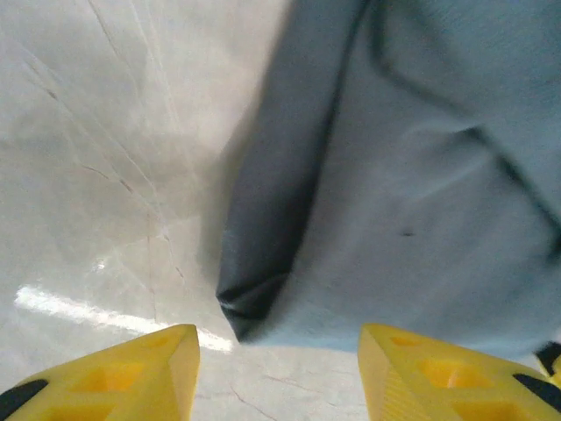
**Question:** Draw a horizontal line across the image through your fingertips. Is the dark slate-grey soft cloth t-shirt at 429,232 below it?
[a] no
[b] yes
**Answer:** a

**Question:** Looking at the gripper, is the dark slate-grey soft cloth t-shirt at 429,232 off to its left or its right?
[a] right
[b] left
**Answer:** a

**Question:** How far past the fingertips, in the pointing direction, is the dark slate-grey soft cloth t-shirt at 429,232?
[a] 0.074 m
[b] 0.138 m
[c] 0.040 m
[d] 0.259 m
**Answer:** a

